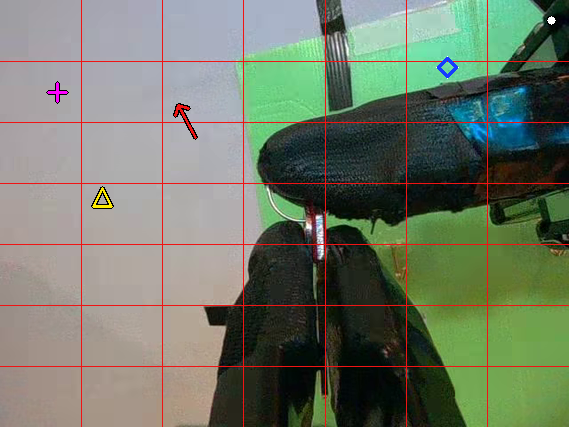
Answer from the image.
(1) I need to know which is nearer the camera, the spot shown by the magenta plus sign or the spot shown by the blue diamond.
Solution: the spot shown by the blue diamond
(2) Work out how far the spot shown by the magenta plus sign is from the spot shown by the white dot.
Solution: approx. 367 millimeters
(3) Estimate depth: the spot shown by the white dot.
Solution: approx. 91 millimeters
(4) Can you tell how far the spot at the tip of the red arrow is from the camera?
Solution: approx. 303 millimeters
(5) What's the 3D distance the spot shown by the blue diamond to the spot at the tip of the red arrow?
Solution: approx. 210 millimeters
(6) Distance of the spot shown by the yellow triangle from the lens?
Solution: approx. 325 millimeters
